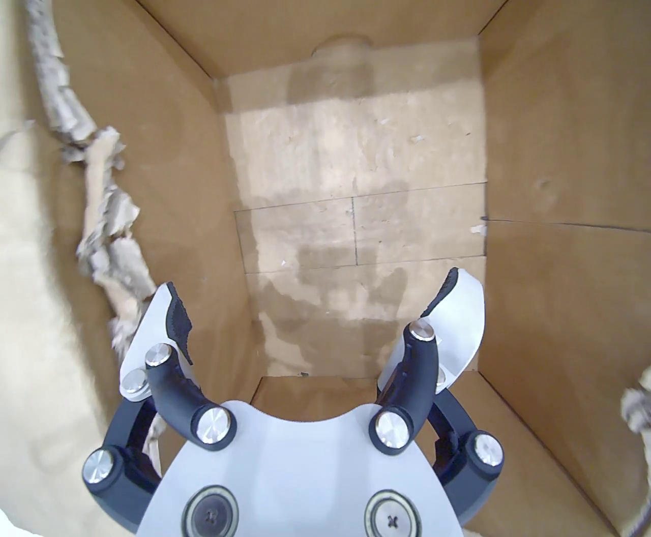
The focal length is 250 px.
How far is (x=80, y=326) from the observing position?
0.090 m

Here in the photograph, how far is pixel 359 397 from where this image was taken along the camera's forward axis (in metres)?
0.231

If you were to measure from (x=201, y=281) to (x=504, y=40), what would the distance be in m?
0.272

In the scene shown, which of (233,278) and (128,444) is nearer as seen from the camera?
(128,444)

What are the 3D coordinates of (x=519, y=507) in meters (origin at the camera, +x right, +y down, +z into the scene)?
(0.121, 0.140, 0.120)

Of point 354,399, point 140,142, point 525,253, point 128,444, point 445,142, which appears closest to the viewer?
point 128,444

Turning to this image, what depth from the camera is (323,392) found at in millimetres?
239

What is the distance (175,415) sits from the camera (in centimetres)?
6.4

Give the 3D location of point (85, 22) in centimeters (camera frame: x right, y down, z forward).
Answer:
(-9.8, -10.6, 9.4)

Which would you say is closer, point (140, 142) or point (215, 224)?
point (140, 142)

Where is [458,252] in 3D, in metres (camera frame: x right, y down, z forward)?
(0.131, -0.009, 0.211)

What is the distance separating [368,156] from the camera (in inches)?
7.95

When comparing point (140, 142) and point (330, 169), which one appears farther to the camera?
point (330, 169)

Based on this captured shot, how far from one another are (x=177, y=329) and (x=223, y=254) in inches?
4.71

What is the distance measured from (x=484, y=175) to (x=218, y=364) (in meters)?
0.265

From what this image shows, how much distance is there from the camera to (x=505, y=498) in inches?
4.98

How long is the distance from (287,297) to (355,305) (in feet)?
0.216

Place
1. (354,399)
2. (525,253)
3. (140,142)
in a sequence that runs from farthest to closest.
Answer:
1. (354,399)
2. (525,253)
3. (140,142)

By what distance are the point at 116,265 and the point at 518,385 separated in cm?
27.6

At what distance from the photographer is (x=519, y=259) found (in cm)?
17.2

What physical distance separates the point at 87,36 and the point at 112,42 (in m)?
0.015

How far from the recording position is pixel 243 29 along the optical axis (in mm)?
150

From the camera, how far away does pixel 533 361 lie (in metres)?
0.165
